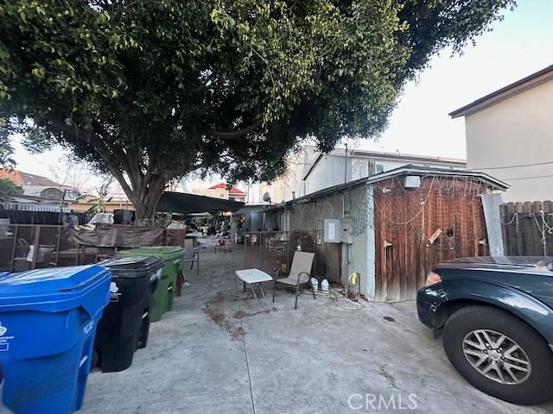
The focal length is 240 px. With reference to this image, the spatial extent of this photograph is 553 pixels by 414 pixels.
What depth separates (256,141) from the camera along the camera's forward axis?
7.73m

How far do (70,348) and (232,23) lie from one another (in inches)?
155

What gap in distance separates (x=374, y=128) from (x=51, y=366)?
287 inches

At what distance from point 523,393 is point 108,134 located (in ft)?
29.5

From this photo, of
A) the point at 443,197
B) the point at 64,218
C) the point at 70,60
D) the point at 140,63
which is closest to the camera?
the point at 70,60

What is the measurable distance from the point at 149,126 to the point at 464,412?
19.9 ft

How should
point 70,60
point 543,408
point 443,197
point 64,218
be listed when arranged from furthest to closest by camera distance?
point 64,218
point 443,197
point 70,60
point 543,408

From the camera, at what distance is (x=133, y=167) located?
6.98m

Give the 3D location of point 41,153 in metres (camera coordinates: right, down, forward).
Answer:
(-7.10, -1.63, 7.18)

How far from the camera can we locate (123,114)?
176 inches

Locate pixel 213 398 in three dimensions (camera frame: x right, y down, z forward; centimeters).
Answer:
(-58, 176, 218)

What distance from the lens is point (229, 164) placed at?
9.63m

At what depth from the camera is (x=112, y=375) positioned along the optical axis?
247 centimetres

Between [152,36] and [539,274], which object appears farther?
[152,36]

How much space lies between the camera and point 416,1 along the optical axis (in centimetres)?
418

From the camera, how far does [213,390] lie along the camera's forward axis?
2.28 metres

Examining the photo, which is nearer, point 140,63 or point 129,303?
point 129,303

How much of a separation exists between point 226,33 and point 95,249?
18.1 ft

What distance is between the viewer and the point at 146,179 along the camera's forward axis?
698cm

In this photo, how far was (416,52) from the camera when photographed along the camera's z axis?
18.0ft

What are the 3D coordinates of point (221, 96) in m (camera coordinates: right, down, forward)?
(-1.42, -2.88, 6.15)

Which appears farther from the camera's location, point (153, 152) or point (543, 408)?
point (153, 152)

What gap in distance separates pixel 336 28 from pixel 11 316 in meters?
5.04
